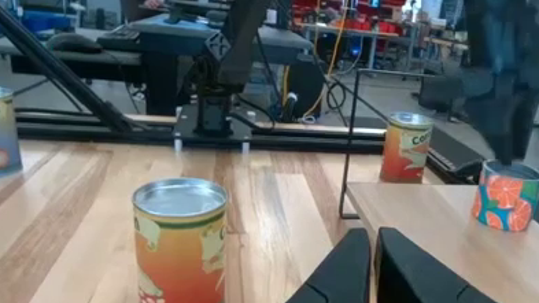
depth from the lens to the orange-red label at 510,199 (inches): 17.9
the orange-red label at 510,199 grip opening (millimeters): 57
